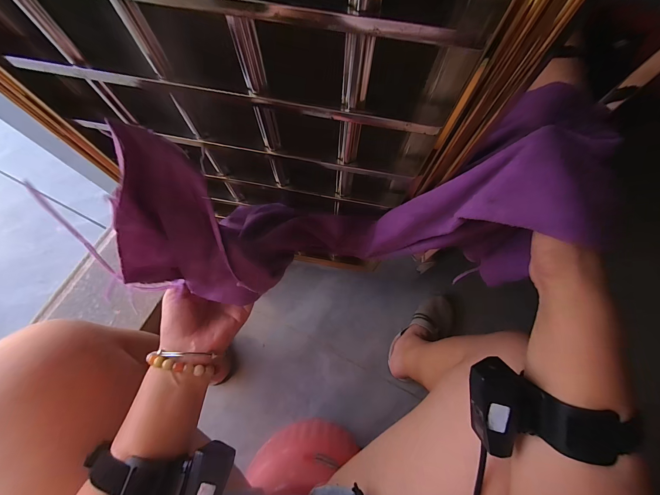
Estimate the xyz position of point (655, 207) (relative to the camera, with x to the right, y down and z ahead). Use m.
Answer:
(0.338, -0.041, 0.298)

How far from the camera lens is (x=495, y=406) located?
214 mm

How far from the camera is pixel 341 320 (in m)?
0.700

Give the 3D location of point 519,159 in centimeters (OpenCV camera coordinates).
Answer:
(12.4, -5.8, 18.8)

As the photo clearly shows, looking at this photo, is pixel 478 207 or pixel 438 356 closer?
pixel 478 207

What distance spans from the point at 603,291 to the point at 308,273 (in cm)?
56.9

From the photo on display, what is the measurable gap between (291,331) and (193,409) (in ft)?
1.371

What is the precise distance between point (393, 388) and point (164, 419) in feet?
1.653

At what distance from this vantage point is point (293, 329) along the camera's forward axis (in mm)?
691

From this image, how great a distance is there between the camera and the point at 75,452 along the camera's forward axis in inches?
11.42

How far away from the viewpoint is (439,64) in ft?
0.607

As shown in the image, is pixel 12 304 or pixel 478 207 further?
pixel 12 304

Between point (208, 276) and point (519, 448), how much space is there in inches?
11.99

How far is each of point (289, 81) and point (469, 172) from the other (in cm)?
16.4

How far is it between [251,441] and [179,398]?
0.439 meters

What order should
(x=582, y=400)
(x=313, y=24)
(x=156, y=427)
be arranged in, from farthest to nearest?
(x=156, y=427) → (x=582, y=400) → (x=313, y=24)

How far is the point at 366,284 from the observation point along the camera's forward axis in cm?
71.1

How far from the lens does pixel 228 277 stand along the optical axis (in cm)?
27.5

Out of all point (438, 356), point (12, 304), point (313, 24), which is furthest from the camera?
point (12, 304)

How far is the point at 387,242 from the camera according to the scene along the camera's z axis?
32.5cm

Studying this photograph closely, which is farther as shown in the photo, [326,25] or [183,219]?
[183,219]

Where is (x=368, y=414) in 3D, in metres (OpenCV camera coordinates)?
(0.084, 0.368, 0.632)

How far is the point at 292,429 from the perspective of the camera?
0.598m
